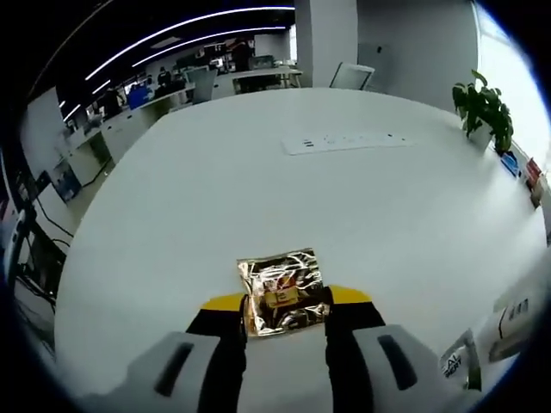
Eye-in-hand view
Q: The spot at [377, 258] nearer to the lens than the spot at [320, 335]?
A: no
Q: What distance is the spot at [391, 128] from the camera at (centimetres)?
A: about 36.1 cm
Q: Compute the depth of the spot at [131, 169] in camera coordinates. (in centimetres)
A: about 30.5 cm
Q: Compare the depth of the spot at [282, 69] and the spot at [158, 184]. Which is farther?
A: the spot at [282, 69]
